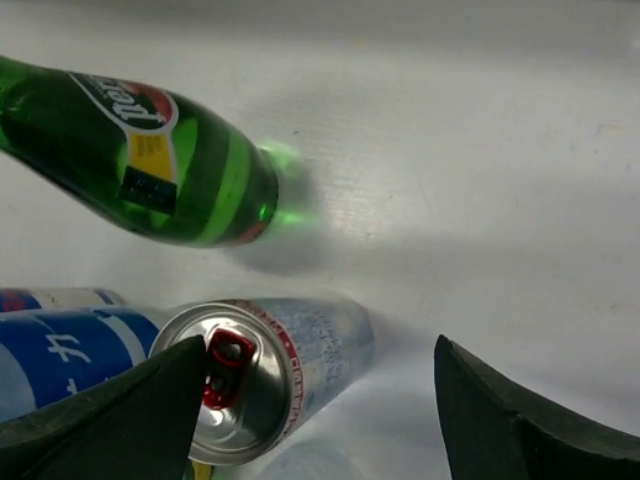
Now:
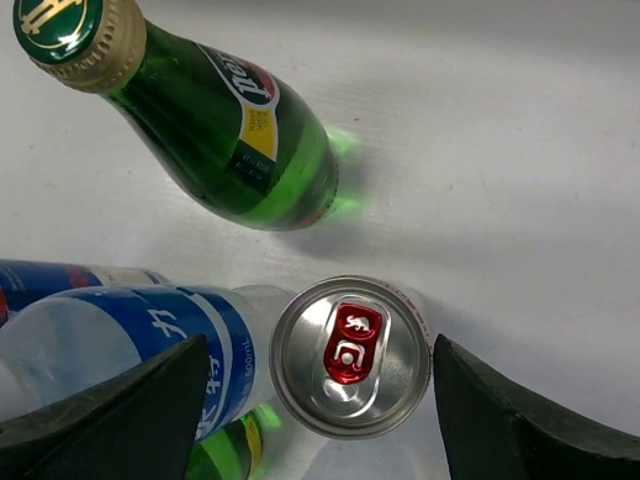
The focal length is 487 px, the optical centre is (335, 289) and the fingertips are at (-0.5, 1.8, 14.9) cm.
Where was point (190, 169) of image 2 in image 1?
[93, 197]
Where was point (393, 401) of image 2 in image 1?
[260, 426]
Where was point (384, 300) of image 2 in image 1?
[254, 325]
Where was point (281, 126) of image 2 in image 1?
[192, 147]
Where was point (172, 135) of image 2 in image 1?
[57, 166]
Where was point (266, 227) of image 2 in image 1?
[206, 245]
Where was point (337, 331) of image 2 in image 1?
[210, 357]
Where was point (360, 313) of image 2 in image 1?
[232, 338]
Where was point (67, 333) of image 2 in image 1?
out of view
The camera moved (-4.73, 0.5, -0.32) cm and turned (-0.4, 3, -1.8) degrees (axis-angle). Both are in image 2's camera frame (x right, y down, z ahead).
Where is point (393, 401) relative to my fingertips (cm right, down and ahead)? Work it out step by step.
In image 1: (260, 426)
Lens distortion: small
With the camera's turn undone = (260, 426) rotated by (0.4, -3, 1.8) degrees = (230, 421)
Parallax in x = 230 − 393 = -163 px
Pixels from centre = 230 − 335 = -105 px
Depth = (focal length × move right − pixels from centre × move ahead) ÷ parallax = (487 × (-4.73) − (-105) × (-0.32)) ÷ (-163) = (-2303.51 − 33.6) ÷ (-163) = -2337.11 ÷ (-163) = 14.3 cm
Right of the camera = (x − centre x) × depth ÷ focal length = (393 − 335) × 14.3 ÷ 487 = 1.7 cm
Down from the camera = (y − centre y) × depth ÷ focal length = (401 − 289) × 14.3 ÷ 487 = 3.3 cm
Offset = (right, down, depth) − fingertips = (1.7, 3.3, 14.3) − (-0.5, 1.8, 14.9) = (2.2, 1.5, -0.6) cm
Between the fingers? maybe
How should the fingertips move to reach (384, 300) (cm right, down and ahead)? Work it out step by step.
In image 1: (254, 325)
Lens distortion: small
With the camera's turn undone = (254, 325) rotated by (0.4, -3, 1.8) degrees = (227, 319)
Parallax in x = 227 − 384 = -157 px
Pixels from centre = 227 − 335 = -108 px
Depth = (focal length × move right − pixels from centre × move ahead) ÷ parallax = (487 × (-4.73) − (-108) × (-0.32)) ÷ (-157) = (-2303.51 − 34.56) ÷ (-157) = -2338.07 ÷ (-157) = 14.9 cm
Right of the camera = (x − centre x) × depth ÷ focal length = (384 − 335) × 14.9 ÷ 487 = 1.5 cm
Down from the camera = (y − centre y) × depth ÷ focal length = (300 − 289) × 14.9 ÷ 487 = 0.3 cm
Offset = (right, down, depth) − fingertips = (1.5, 0.3, 14.9) − (-0.5, 1.8, 14.9) = (2.0, -1.5, 0.0) cm
Between the fingers? maybe
